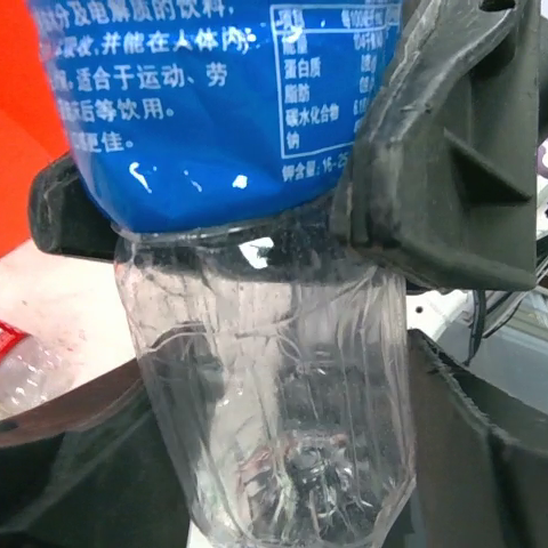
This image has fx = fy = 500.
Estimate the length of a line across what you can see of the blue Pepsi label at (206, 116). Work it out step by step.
True span ≈ 4.2 cm
Edge pixels: (61, 116), (362, 116)
Span in the image = 362 - 61 = 301 px
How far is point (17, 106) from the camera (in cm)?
43.0
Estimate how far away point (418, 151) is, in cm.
7.1
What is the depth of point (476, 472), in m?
0.07
